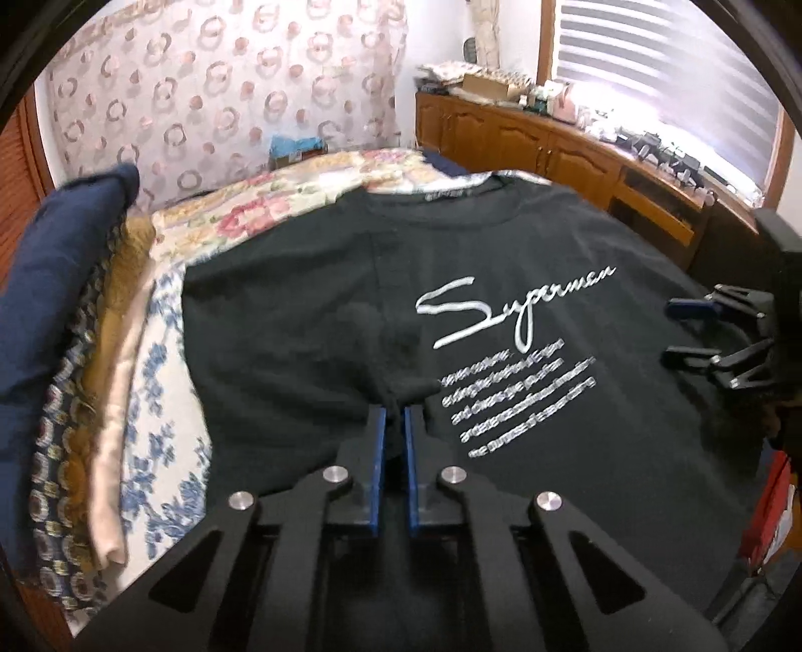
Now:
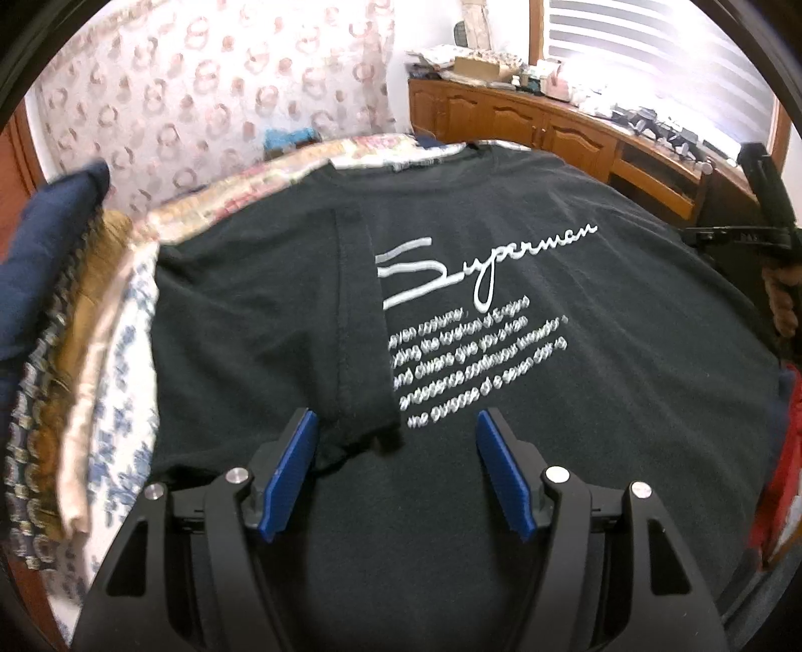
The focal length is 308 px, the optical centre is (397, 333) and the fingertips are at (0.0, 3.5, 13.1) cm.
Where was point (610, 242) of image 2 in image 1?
[628, 284]
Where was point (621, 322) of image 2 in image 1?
[640, 362]
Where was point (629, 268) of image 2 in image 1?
[645, 311]
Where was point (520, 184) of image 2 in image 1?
[545, 221]
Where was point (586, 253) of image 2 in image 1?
[608, 295]
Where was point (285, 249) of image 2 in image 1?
[323, 272]
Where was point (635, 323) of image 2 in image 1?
[651, 363]
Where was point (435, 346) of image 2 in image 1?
[487, 384]
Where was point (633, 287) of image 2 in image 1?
[649, 329]
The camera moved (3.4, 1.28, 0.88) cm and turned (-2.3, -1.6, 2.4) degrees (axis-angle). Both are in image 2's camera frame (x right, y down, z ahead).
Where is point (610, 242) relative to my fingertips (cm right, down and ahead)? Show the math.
In image 1: (628, 284)
Lens distortion: too large to triangulate
Depth: about 19.3 cm
Right of the camera: about 16.8 cm
Down from the camera: about -7.2 cm
Offset = (right, down, depth) - fingertips = (16.8, -7.2, 19.3) - (0.0, 3.5, 13.1) = (16.8, -10.7, 6.2) cm
Between the fingers? no
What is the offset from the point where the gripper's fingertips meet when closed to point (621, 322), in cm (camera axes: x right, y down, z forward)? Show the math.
In image 1: (640, 362)
Lens distortion: too large to triangulate
Depth: about 14.6 cm
Right of the camera: about 13.2 cm
Down from the camera: about -0.7 cm
Offset = (right, down, depth) - fingertips = (13.2, -0.7, 14.6) - (0.0, 3.5, 13.1) = (13.2, -4.2, 1.5) cm
Between the fingers? no
